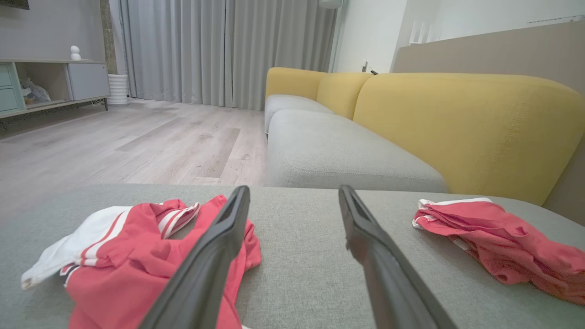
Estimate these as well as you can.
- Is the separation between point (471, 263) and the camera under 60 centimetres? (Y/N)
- Y
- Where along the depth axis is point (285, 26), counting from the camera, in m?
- 3.115 metres
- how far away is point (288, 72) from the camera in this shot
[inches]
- 107.0 inches
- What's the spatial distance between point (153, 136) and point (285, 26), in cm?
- 247.6 centimetres
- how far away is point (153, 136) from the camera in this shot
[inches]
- 68.0 inches
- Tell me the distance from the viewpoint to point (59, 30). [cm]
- 194.3 centimetres
